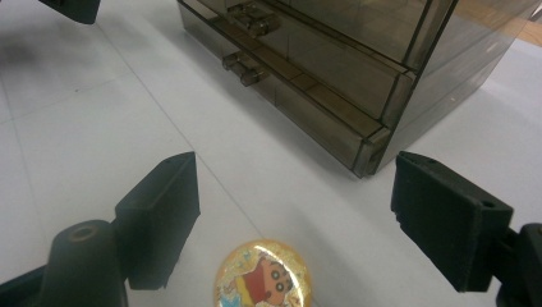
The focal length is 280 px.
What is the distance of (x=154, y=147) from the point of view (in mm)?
184

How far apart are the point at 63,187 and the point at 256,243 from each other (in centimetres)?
12.4

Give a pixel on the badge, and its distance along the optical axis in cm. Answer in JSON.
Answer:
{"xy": [263, 275], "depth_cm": 12.5}

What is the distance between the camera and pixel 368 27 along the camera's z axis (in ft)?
0.39

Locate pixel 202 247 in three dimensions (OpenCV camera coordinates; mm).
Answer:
(-35, 48, 142)

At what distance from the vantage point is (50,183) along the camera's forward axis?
0.17 m

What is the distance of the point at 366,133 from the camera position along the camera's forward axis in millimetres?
142

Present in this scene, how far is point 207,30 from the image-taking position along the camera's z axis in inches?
9.11

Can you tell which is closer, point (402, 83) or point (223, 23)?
point (402, 83)

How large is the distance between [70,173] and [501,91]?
0.31 meters

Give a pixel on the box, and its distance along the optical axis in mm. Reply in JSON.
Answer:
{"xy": [358, 58], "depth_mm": 132}

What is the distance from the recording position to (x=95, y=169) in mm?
174

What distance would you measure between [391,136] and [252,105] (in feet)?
0.34

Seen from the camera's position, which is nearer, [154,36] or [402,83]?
[402,83]

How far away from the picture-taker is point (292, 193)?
0.525 feet

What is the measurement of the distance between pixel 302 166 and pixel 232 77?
0.345 ft

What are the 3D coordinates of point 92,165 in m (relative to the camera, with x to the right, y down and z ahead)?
(-0.113, 0.008, 0.175)

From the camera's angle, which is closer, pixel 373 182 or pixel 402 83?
pixel 402 83

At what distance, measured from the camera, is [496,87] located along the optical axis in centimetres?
21.5
